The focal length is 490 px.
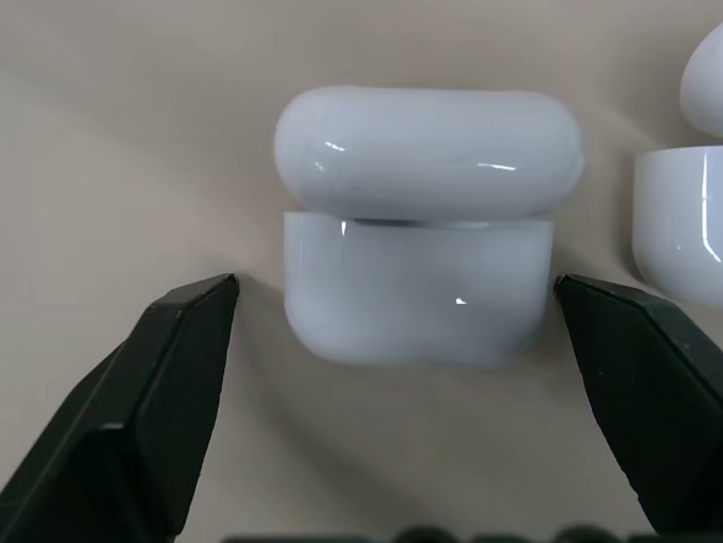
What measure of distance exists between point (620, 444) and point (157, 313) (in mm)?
76

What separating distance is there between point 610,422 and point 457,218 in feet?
0.137

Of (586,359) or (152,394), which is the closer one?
(152,394)

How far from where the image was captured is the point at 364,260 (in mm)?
83

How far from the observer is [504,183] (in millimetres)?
73

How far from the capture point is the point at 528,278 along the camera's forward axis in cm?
8.4

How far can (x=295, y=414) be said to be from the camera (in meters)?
0.099

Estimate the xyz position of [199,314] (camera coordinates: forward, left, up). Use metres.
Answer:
(0.077, 0.026, -0.007)

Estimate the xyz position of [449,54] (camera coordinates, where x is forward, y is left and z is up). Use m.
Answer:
(0.092, -0.017, 0.042)

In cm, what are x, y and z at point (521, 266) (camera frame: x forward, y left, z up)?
(8.3, -2.7, 0.1)

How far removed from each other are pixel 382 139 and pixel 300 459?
66mm

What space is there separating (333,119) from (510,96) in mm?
29

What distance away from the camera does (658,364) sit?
69 mm

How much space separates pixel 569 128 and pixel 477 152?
0.057 feet

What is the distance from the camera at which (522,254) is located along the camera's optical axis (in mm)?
83

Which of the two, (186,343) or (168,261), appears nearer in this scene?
(186,343)

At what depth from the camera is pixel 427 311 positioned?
0.083 meters

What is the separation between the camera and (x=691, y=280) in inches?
3.39

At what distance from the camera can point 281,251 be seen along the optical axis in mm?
98
